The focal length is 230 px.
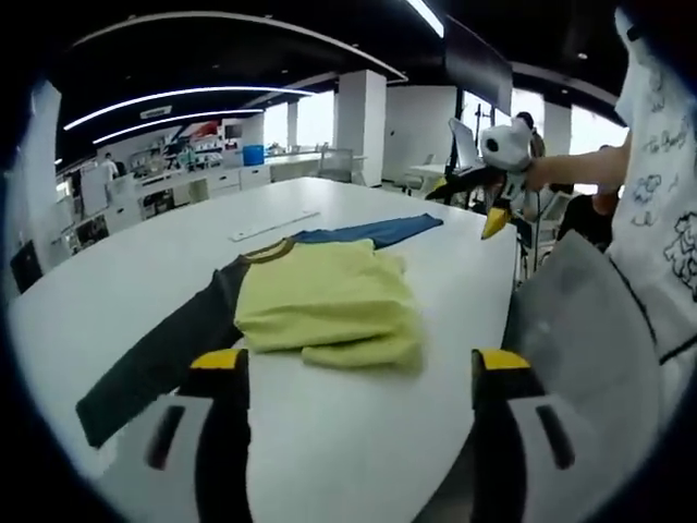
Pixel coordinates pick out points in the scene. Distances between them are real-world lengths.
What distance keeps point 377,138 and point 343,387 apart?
499.1 centimetres

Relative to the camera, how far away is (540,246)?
149.0cm

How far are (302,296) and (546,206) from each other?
1913 mm

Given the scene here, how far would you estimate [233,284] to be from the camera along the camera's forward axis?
34.6cm

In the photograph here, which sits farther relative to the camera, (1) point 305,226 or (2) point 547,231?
(2) point 547,231

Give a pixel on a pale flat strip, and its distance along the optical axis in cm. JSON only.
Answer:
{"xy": [272, 227], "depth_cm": 59.5}

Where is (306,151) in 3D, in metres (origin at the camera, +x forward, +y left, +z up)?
(4.990, 1.215, 2.426)

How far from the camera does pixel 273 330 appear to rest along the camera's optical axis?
0.862ft

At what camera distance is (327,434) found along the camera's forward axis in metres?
0.16

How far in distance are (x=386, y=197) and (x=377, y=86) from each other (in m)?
4.42

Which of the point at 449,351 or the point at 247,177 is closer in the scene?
the point at 449,351

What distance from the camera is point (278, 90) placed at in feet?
15.16

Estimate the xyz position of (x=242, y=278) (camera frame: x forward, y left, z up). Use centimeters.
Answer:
(36.7, 20.3, -4.2)

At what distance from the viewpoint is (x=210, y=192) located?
78.14 inches

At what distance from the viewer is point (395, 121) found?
480.3cm

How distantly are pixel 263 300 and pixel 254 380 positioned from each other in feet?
0.44

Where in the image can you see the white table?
[131, 283]

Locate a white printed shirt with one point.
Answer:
[664,207]

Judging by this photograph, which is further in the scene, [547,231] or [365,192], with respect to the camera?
[547,231]

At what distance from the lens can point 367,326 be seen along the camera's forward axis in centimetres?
26.3
